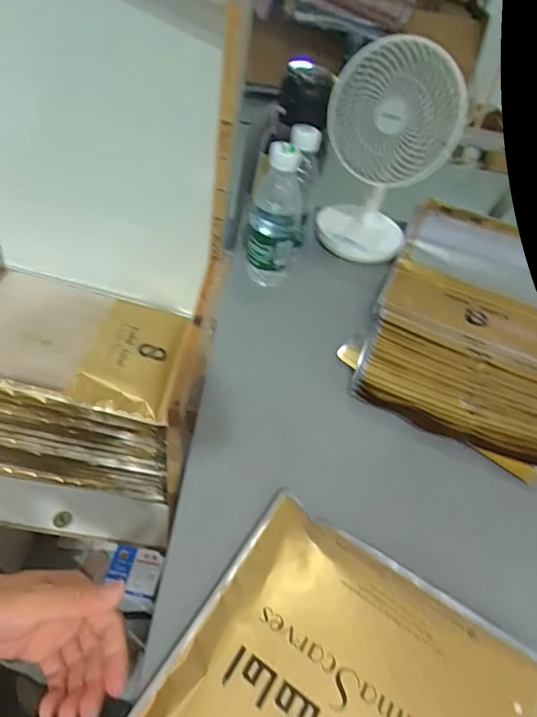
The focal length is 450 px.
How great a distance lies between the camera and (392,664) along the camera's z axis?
315mm

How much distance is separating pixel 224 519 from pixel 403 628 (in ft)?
0.532

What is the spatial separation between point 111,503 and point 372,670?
1.839ft

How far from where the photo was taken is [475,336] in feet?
1.847

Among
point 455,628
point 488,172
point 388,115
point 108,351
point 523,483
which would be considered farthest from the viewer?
point 488,172

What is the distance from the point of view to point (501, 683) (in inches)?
12.61

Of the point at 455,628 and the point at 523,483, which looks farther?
the point at 523,483

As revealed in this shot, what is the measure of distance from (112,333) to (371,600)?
0.514 metres

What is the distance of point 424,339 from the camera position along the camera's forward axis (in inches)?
21.06

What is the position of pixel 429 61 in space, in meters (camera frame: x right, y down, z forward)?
(0.187, -0.345, 0.529)

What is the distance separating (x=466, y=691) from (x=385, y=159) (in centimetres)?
56.5

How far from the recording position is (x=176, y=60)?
0.614 m

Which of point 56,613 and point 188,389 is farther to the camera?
point 188,389

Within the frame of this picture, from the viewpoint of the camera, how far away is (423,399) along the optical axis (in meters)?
0.490

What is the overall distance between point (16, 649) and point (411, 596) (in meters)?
0.303

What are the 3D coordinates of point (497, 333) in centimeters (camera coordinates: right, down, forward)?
(29.2, -3.2, 58.1)

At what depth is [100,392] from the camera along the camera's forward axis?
615 millimetres

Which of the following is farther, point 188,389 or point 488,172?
point 488,172

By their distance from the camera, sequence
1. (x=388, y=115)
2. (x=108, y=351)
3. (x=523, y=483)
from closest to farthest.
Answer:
(x=523, y=483), (x=388, y=115), (x=108, y=351)

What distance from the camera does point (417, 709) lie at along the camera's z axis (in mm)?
300

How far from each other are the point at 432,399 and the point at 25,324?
0.554 m

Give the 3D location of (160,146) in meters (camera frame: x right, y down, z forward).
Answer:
(-0.206, -0.402, 0.862)

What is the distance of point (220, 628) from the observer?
12.73 inches
